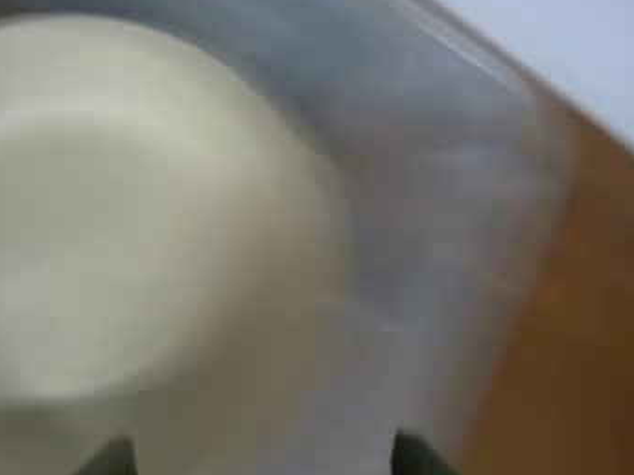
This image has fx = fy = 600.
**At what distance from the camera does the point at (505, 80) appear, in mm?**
368 mm

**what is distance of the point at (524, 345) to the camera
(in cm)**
36.9 cm

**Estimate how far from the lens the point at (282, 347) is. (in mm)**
304 mm

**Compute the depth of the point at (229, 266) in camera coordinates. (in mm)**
290 mm

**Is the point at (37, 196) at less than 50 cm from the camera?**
Yes

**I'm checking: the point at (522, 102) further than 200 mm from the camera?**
Yes

